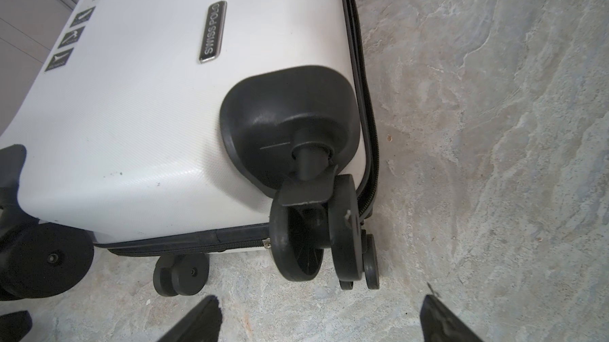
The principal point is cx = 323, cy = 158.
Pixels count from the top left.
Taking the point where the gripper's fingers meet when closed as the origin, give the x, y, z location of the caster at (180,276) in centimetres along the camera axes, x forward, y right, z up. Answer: 21.1, -17.7, -7.1
